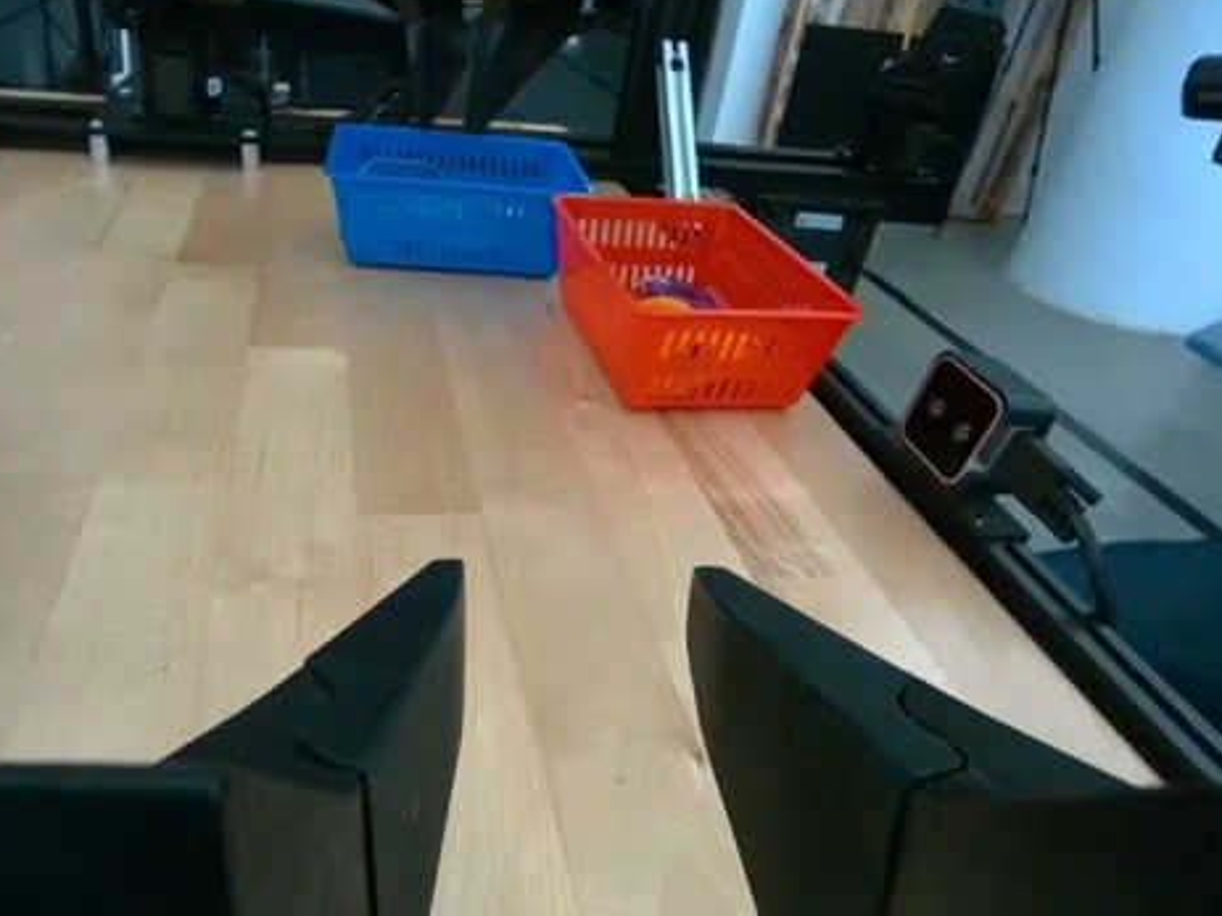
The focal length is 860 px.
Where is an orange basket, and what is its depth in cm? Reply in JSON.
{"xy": [732, 357], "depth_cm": 38.5}
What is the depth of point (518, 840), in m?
0.216
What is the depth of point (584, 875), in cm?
21.0
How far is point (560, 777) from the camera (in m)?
0.233
